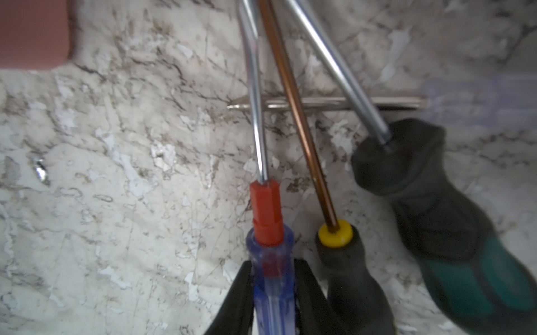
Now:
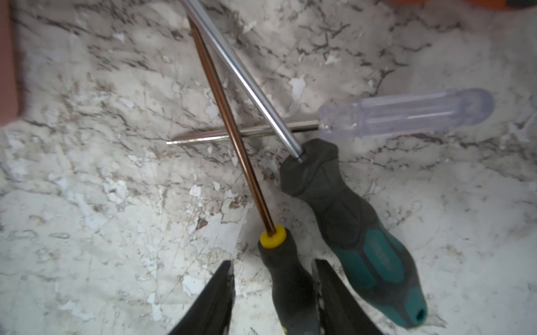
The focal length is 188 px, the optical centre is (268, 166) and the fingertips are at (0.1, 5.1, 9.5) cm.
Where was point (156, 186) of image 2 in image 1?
[207, 155]
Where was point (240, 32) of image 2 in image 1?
out of view
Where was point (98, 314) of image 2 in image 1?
[135, 284]
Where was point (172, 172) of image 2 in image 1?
[228, 141]
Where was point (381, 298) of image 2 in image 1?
[501, 330]
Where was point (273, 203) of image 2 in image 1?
[339, 192]
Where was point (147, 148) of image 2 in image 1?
[202, 109]
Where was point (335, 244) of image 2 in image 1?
[435, 257]
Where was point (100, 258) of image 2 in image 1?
[142, 228]
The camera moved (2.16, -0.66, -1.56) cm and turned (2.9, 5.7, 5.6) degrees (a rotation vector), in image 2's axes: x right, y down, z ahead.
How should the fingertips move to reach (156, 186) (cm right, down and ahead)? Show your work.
Same point in image 1: (207, 155)
Lens distortion: small
With the camera's turn undone = (207, 155) rotated by (-2.9, -5.7, -5.6) degrees = (185, 171)
Shift in x = 185 − 156 = 29 px
Pixels from centre = 185 − 268 = -83 px
Depth = (focal length × move right − pixels from centre × move ahead) ÷ shift = (188 × 2.16 − (-83) × (-1.56)) ÷ 29 = (406.08 − 129.48) ÷ 29 = 276.6 ÷ 29 = 9.5 cm
Right of the camera = (x − centre x) × depth ÷ focal length = (156 − 268) × 9.5 ÷ 188 = -5.7 cm
Down from the camera = (y − centre y) × depth ÷ focal length = (186 − 166) × 9.5 ÷ 188 = 1.0 cm
From the fingertips = (right, down, depth) − fingertips = (-5.7, 1.0, 9.5) − (0.1, 5.1, 9.5) = (-5.8, -4.1, 0.0) cm
Between the fingers? no
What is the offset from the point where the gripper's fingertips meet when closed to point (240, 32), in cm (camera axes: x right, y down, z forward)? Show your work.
Same point in image 1: out of view, so can't triangulate
Depth ≈ 8.1 cm
Right of the camera ≈ -1.2 cm
Down from the camera ≈ -5.4 cm
From the fingertips = (right, down, depth) − fingertips = (-1.2, -5.4, 8.1) − (0.1, 5.1, 9.5) = (-1.3, -10.5, -1.4) cm
Between the fingers? no
